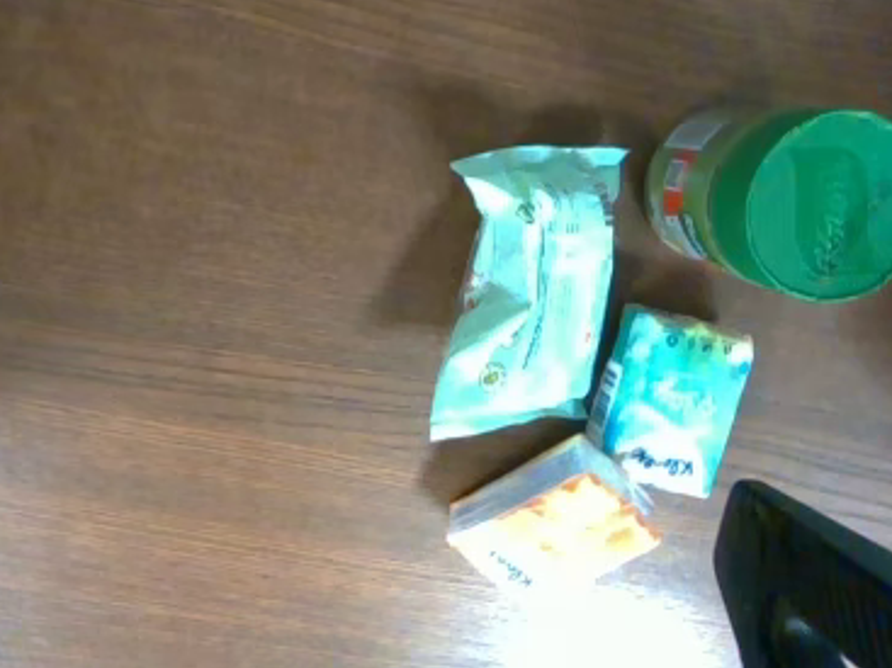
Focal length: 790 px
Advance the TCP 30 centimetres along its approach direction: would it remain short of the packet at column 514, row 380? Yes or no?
no
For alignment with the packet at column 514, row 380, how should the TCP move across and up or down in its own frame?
right 7.2 centimetres, down 11.4 centimetres
